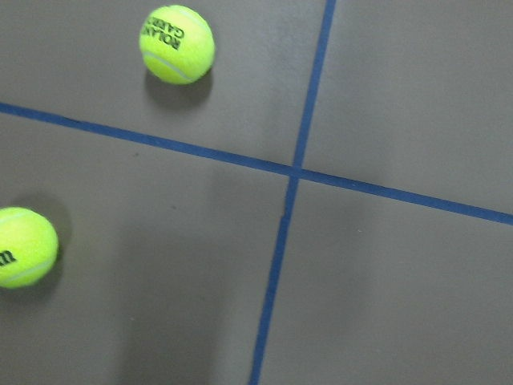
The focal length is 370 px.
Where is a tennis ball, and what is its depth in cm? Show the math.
Pixel: (177, 46)
Endpoints: (139, 44), (214, 44)
Size in the image = 214 − 139 = 75 px
Actual size ≈ 6.7 cm
Distance = focal length × actual size ÷ size in the image = 370 × 6.7 ÷ 75 = 33.1 cm
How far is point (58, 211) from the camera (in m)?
0.365
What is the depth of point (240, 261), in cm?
36.0
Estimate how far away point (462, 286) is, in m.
0.358
